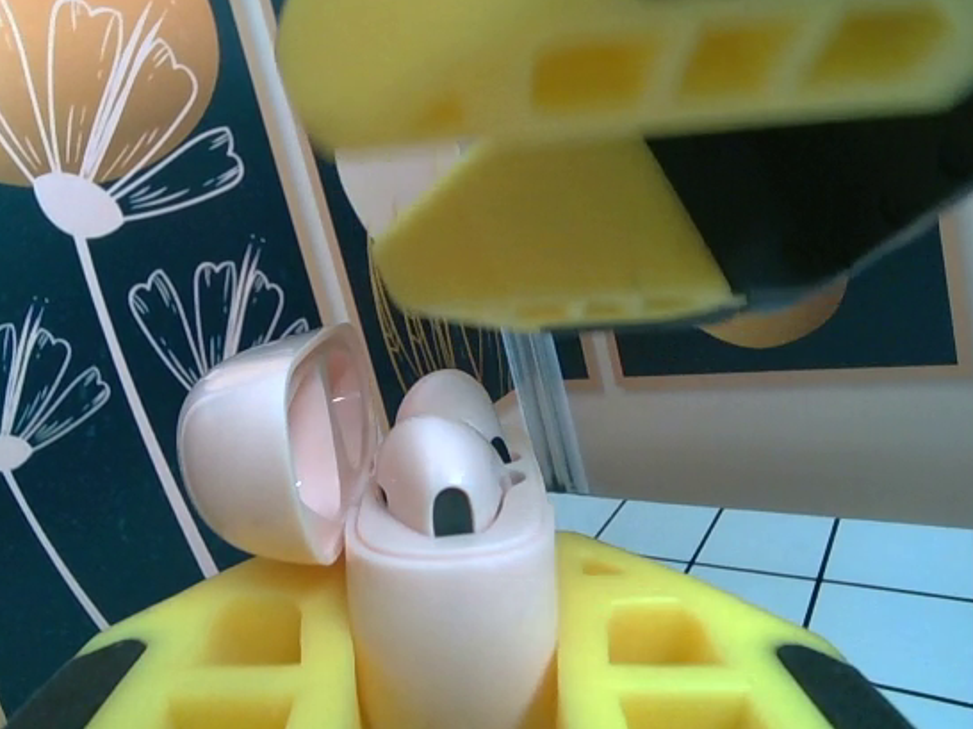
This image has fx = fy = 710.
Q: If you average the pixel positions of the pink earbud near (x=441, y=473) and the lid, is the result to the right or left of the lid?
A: right
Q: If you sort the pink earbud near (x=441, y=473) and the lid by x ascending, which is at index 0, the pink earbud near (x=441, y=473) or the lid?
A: the lid
